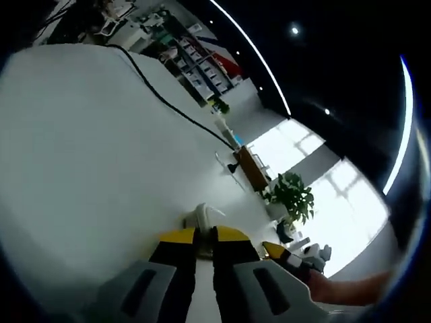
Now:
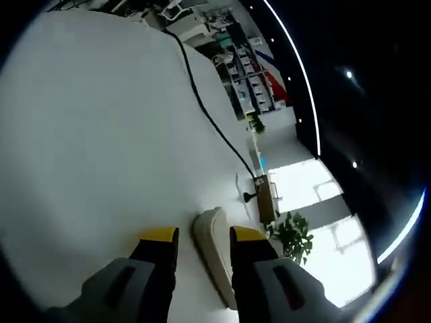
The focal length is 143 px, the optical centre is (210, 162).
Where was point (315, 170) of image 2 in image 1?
[291, 129]
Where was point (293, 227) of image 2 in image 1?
[289, 186]
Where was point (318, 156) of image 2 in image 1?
[290, 116]
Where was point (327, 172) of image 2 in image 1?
[303, 127]
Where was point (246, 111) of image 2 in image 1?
[206, 97]
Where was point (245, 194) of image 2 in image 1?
[229, 166]
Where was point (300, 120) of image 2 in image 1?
[260, 88]
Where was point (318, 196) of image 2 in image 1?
[302, 152]
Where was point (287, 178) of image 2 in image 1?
[267, 145]
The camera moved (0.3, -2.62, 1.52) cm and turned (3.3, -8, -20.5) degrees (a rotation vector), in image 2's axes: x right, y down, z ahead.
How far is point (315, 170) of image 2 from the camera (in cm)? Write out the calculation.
Same point in image 1: (291, 129)
Lens distortion: too large to triangulate
Depth by eye ≈ 332.4 cm
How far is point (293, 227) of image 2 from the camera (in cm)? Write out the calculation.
Same point in image 1: (289, 186)
Lens distortion: too large to triangulate
Depth by eye ≈ 79.7 cm
